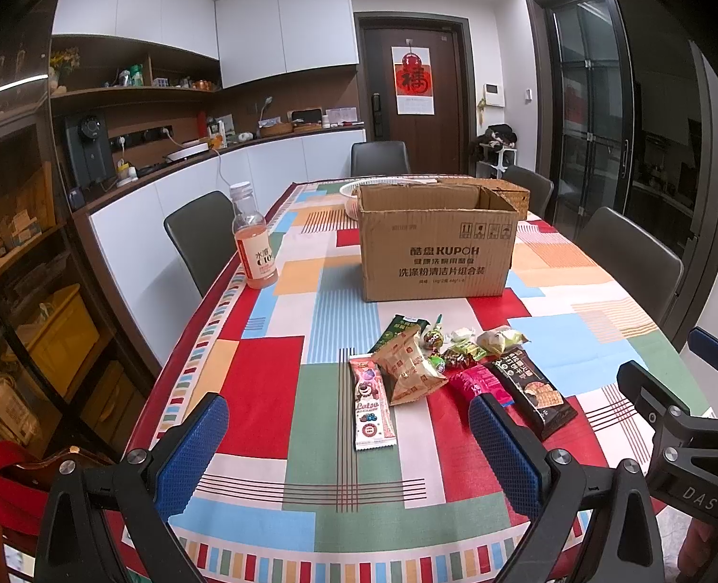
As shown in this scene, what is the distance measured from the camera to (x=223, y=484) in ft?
0.72

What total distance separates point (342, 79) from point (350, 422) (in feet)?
8.09

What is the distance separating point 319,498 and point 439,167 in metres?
2.79

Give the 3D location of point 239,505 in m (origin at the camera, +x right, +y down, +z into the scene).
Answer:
(-0.111, 0.199, 0.202)

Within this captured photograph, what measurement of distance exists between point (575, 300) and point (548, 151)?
1.85m

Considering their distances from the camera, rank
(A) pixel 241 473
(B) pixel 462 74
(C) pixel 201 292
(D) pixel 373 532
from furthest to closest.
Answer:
(B) pixel 462 74 > (C) pixel 201 292 > (A) pixel 241 473 > (D) pixel 373 532

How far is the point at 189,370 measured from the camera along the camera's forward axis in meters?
0.35

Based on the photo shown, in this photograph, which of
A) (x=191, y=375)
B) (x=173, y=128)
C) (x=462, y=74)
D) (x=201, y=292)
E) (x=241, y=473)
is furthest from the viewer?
(x=462, y=74)

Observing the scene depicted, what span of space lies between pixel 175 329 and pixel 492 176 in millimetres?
2483

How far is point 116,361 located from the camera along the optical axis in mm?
868

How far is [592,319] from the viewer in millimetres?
381

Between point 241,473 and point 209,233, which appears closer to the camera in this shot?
point 241,473

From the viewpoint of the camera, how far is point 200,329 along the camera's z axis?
0.43 m

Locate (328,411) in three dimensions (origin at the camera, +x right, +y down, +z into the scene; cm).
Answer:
(-3.2, 13.0, 29.7)

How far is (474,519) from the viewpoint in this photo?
0.595 feet

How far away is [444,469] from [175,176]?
143.5cm

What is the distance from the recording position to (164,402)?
0.30 meters

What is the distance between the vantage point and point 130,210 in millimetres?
792

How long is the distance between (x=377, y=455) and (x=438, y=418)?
76mm

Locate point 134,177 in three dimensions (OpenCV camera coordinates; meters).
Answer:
(-1.111, -0.601, 1.064)

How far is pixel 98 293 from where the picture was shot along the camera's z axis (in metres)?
0.74

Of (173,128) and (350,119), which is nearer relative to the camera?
(173,128)

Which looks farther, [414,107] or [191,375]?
[414,107]
